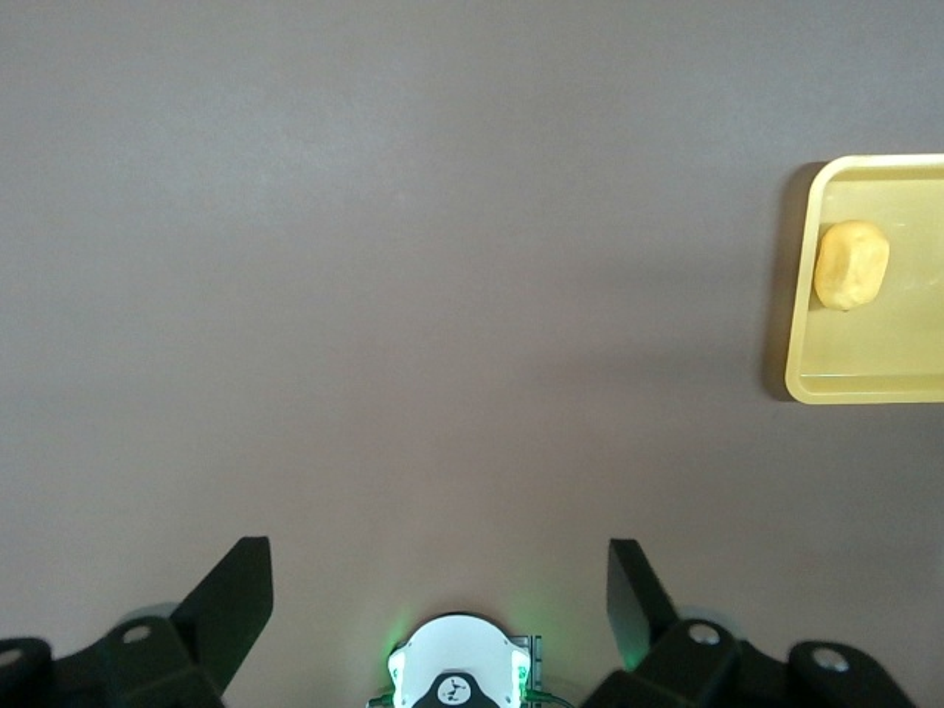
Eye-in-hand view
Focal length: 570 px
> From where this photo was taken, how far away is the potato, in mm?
Its depth is about 576 millimetres.
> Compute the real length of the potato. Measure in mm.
My estimate is 89 millimetres.
